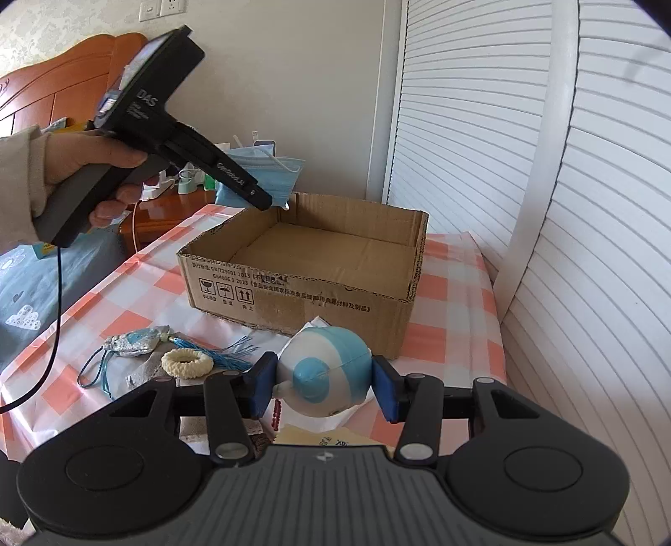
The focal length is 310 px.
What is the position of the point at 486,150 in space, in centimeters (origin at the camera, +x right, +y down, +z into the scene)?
(30.0, -25.6, 48.6)

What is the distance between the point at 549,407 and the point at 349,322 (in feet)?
0.953

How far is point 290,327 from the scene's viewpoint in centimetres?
32.2

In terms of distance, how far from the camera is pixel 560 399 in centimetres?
28.4

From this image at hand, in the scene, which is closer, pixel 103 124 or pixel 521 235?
pixel 103 124

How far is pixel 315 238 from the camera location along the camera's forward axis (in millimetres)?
499

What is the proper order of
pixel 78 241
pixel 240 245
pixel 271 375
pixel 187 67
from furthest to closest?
pixel 78 241, pixel 240 245, pixel 187 67, pixel 271 375

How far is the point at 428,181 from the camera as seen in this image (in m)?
0.748

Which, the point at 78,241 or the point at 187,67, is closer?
the point at 187,67

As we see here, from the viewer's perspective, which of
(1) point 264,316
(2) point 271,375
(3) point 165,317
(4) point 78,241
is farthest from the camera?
(4) point 78,241

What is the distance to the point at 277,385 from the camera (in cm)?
11.9

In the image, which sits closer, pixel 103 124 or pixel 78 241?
pixel 103 124

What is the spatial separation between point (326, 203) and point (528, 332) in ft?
1.200

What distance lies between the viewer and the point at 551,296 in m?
0.316

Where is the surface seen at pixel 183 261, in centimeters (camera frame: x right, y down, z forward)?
(-15.5, -2.8, 31.8)

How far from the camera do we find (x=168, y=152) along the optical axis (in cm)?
17.2

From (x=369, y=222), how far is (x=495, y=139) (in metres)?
0.284

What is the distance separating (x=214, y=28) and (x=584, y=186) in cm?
111.3

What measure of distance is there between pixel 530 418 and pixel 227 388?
3.37 inches

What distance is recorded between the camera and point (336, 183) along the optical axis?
1126 millimetres

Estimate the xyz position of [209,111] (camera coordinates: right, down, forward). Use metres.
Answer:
(-0.398, -0.609, 0.907)

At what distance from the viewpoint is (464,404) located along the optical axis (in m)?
0.087

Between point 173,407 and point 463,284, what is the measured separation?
1.395 feet
